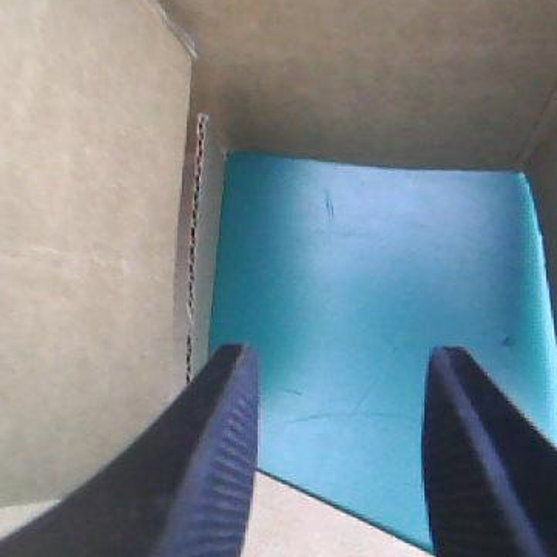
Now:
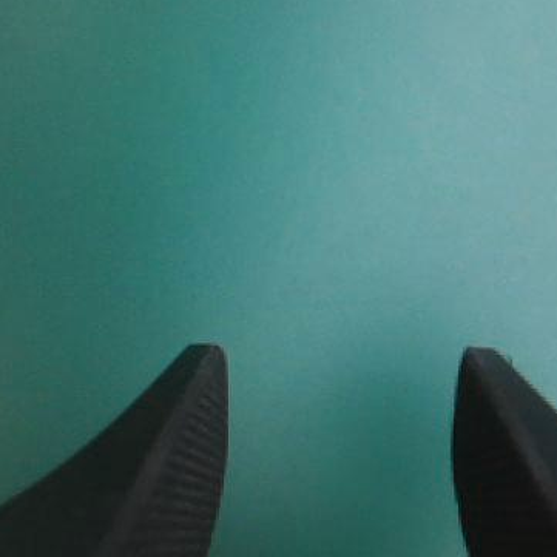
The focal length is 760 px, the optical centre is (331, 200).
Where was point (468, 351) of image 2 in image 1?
on the gripper
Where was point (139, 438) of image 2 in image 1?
on the gripper
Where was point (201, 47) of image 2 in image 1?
out of view
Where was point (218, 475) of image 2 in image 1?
on the gripper
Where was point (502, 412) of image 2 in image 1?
on the gripper
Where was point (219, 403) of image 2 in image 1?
on the gripper
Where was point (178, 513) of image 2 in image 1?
on the gripper
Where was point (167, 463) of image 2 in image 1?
on the gripper
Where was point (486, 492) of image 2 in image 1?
on the gripper
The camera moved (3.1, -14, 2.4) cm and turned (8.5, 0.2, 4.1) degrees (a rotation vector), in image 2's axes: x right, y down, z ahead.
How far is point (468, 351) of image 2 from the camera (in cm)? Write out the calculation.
Same point in image 1: it moves with the camera, so can't triangulate
Depth by eye: about 11.9 cm
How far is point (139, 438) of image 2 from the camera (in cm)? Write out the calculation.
Same point in image 1: it moves with the camera, so can't triangulate
Depth by eye: about 8.9 cm
